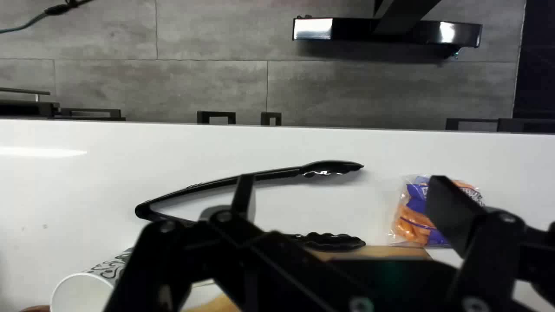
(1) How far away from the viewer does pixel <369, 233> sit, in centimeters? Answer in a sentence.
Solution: Along the camera's viewing axis, pixel <369, 233> is 41.9cm out.
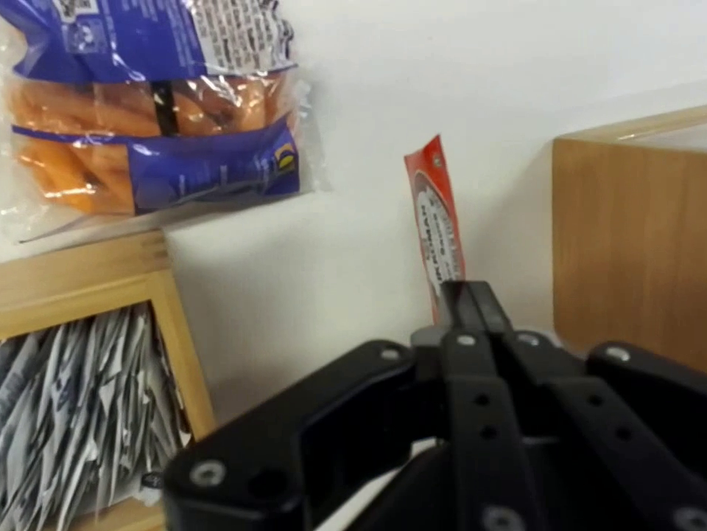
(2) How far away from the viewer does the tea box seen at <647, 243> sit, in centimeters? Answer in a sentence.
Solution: Along the camera's viewing axis, the tea box seen at <647, 243> is 23.2cm out.
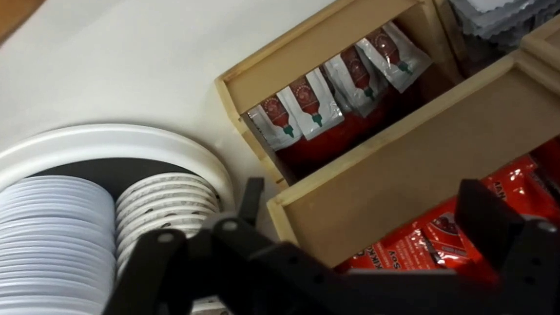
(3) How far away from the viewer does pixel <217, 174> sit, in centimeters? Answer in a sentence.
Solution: Along the camera's viewing axis, pixel <217, 174> is 32.6cm out.
